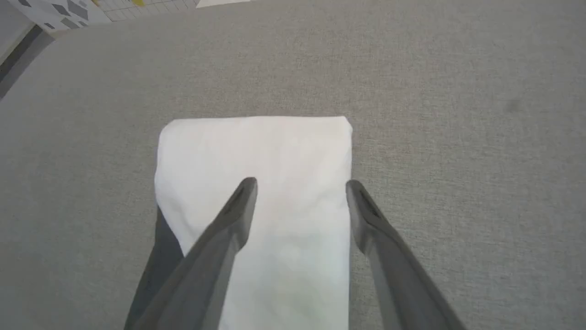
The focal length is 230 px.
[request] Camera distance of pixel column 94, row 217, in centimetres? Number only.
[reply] 23.6
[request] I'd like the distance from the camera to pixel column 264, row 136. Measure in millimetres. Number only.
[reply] 180
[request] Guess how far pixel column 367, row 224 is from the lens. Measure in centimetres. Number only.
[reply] 8.2
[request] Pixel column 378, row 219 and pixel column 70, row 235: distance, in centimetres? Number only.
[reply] 31.9
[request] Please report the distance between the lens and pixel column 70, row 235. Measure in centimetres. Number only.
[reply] 23.6
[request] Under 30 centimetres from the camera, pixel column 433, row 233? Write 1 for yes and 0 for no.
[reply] 1
